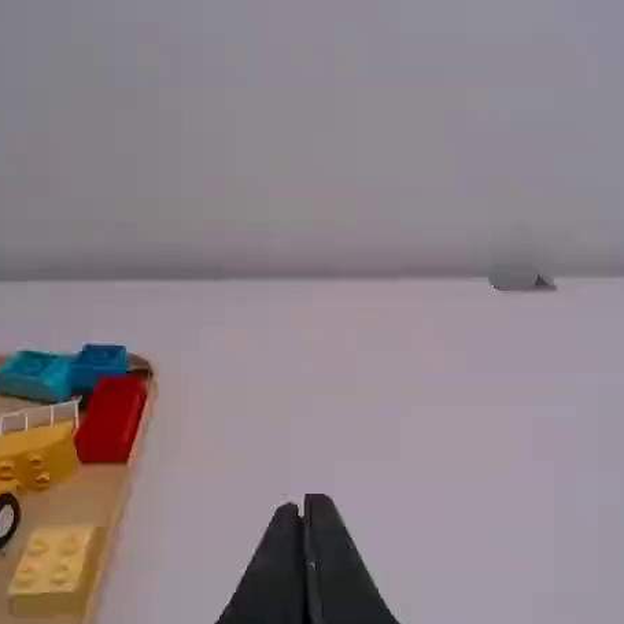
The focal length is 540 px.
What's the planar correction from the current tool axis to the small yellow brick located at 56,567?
0.122 meters to the left, then 0.146 meters down.

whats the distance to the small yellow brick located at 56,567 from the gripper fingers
0.222 meters.

